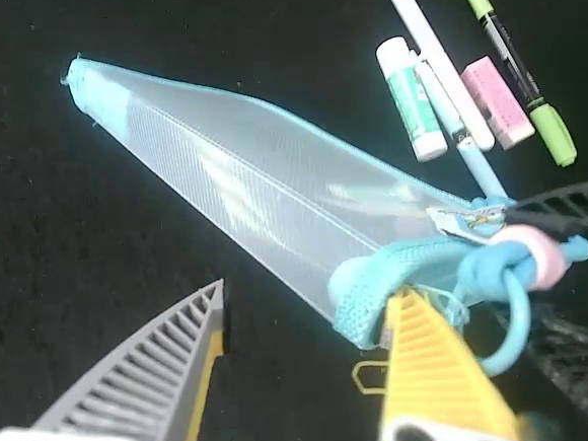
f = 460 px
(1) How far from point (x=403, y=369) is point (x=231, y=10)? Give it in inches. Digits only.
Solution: 10.8
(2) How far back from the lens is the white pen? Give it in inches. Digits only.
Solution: 10.8
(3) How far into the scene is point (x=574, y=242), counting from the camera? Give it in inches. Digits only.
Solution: 5.2
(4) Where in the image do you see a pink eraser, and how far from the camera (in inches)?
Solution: (x=498, y=101), 10.5 inches
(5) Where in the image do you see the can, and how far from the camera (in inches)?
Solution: No can in this image.
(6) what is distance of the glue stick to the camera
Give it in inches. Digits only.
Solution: 10.4
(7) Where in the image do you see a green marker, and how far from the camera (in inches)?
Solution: (x=519, y=71), 10.9 inches
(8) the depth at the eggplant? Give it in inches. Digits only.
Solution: Eggplant not found.
